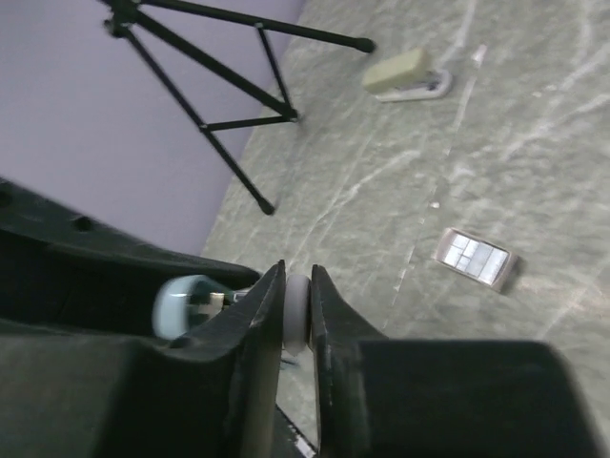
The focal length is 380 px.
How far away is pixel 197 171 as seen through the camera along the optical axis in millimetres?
769

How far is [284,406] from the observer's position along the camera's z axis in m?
0.410

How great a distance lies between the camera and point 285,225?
21.40 inches

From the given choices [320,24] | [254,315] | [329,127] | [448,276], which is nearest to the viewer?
[254,315]

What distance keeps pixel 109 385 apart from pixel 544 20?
1.369 feet

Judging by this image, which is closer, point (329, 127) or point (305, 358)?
point (305, 358)

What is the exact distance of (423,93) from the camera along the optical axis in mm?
402

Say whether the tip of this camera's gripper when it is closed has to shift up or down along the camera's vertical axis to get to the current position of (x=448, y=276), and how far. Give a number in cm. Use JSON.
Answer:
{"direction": "down", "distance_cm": 2.2}

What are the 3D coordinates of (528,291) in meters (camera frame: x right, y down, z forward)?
(0.151, 0.045, 0.259)

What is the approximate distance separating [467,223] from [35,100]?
27.31 inches

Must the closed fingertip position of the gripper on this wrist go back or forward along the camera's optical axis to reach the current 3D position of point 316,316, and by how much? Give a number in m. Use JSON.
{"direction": "back", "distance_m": 0.052}

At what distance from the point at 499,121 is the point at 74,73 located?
677mm

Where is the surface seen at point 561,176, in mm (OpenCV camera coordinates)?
(181, -37, 269)

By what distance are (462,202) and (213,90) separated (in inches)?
24.04

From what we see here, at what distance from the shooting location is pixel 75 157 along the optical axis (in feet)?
2.158

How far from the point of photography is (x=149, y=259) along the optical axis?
161mm

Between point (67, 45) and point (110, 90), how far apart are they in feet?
0.295

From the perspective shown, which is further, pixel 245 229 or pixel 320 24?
pixel 320 24

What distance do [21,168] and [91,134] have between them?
0.400 feet

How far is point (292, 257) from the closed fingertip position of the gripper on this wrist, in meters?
0.353

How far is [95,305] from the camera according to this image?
0.182 m

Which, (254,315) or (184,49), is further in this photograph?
(184,49)

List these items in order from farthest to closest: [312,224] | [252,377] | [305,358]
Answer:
[312,224] → [305,358] → [252,377]

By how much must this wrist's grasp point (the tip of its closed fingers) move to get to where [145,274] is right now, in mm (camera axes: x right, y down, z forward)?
(-70, 3, 20)

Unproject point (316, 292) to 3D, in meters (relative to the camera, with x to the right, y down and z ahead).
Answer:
(0.001, 0.019, 0.111)

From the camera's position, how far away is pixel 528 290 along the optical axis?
26.0 centimetres

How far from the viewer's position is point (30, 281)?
164 millimetres
